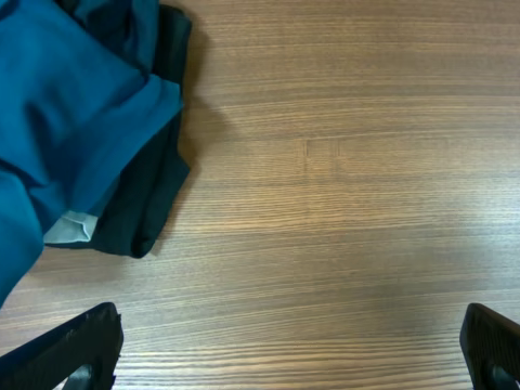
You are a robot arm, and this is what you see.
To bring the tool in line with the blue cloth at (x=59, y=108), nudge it left.
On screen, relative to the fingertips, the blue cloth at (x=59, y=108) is higher.
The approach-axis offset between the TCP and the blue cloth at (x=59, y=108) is 157 mm.
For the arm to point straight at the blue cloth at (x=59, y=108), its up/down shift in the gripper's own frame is 23 mm up.
